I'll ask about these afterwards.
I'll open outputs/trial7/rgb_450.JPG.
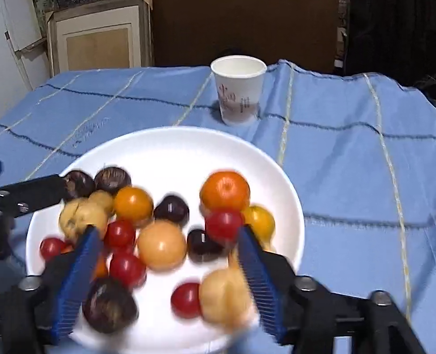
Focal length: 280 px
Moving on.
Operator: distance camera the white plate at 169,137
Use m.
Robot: 0.319 m.
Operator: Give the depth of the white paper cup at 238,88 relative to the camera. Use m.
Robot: Approximately 0.333 m.
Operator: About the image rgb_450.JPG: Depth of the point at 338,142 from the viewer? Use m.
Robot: Looks like 0.348 m.
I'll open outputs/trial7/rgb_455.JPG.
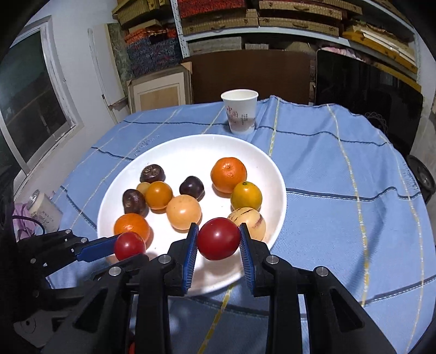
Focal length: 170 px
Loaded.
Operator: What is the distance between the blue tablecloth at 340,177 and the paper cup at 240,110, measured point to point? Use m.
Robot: It comes to 0.215 m.
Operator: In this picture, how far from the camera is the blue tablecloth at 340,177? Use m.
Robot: The blue tablecloth at 340,177 sits about 0.223 m away.
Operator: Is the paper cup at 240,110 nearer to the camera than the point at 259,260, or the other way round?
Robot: The closer one is the point at 259,260.
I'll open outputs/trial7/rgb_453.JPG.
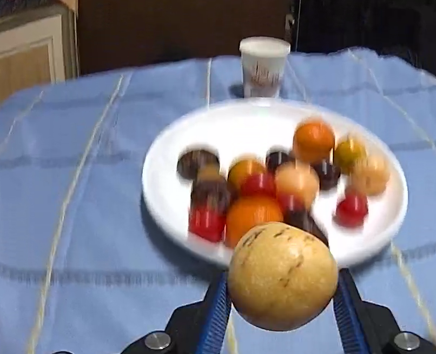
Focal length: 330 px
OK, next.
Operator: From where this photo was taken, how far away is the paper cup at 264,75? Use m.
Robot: Its depth is about 0.452 m.
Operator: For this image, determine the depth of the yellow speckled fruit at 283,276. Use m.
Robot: That's 0.094 m.
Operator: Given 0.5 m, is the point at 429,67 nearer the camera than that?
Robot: No.
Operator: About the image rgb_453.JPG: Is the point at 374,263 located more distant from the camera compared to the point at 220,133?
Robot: No.
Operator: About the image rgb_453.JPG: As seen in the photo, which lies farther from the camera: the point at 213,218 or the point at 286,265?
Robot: Farther: the point at 213,218
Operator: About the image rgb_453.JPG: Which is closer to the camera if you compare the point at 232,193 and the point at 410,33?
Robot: The point at 232,193 is in front.
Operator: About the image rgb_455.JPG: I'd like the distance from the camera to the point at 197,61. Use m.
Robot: Somewhere near 0.950 m.
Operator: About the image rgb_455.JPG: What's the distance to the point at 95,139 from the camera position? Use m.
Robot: Its depth is about 1.088 m.
